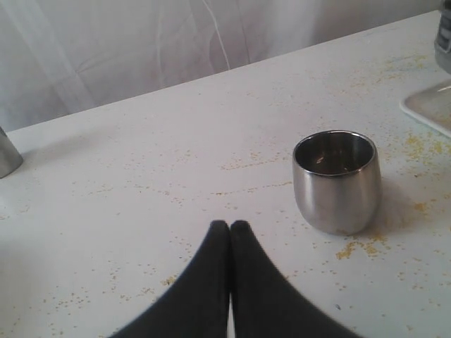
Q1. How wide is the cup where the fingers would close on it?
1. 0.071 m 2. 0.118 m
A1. 1.

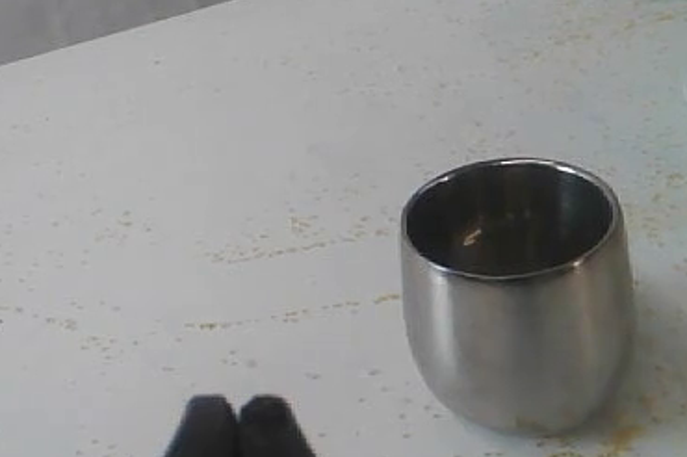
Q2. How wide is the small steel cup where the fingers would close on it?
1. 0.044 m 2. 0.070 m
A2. 2.

